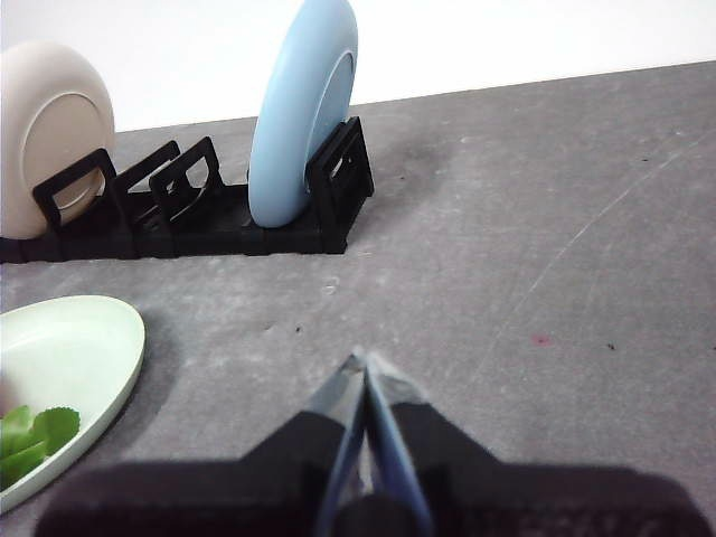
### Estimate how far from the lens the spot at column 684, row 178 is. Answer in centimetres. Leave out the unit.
41.2

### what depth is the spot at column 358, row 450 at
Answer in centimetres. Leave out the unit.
11.9

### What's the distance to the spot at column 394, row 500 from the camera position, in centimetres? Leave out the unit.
9.0

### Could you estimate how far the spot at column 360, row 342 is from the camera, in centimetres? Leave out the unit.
32.4

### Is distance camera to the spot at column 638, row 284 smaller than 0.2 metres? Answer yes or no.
no

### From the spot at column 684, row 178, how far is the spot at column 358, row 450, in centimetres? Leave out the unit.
40.8

